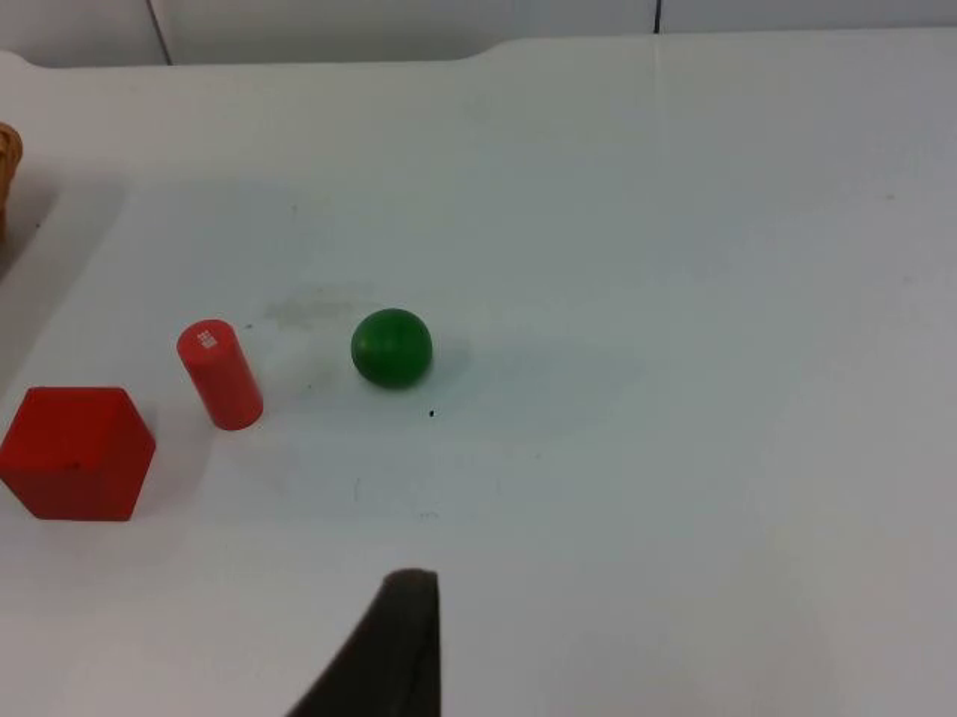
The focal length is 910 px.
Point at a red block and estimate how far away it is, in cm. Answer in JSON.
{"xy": [78, 447], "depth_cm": 43.0}
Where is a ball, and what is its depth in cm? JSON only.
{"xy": [391, 339], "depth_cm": 48.3}
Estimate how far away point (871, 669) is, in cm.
38.7
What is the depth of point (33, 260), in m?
0.594
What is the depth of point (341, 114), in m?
0.687
